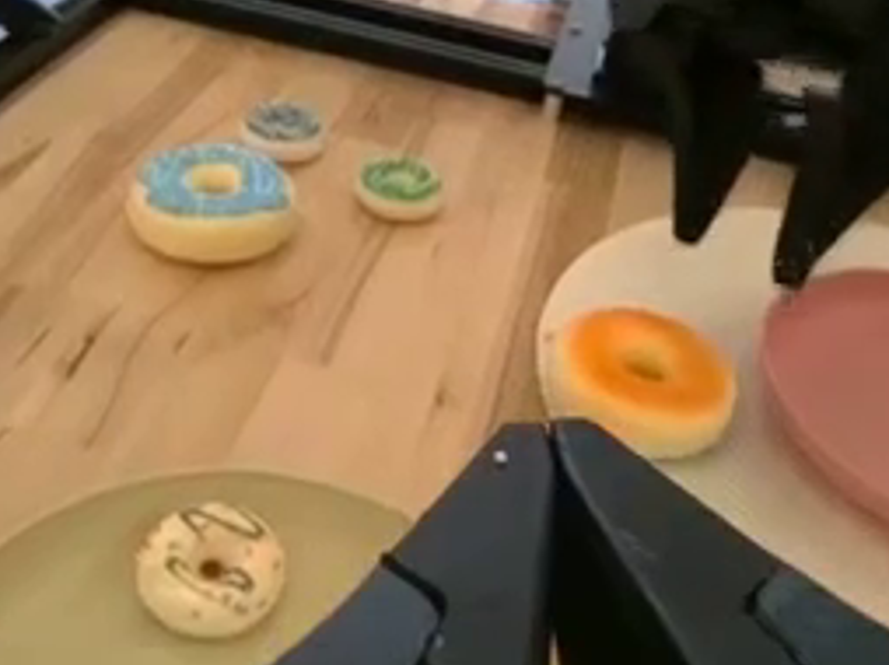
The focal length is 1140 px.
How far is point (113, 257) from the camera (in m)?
0.549
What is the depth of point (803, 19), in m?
0.404
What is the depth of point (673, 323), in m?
0.530
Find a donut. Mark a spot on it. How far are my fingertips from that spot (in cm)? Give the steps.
Where the fingertips would meet: pixel (558, 479), depth ≈ 11.0 cm
Donut: pixel (652, 379), depth ≈ 49.9 cm
Ahead = object depth - fingertip depth = 49.9 - 11.0 = 38.9 cm
Right of the fingertips ≈ 7.8 cm
Down from the fingertips ≈ 2.4 cm
Total distance = √(ahead² + right² + down²) = √(38.9² + 7.8² + 2.4²) = 39.7 cm
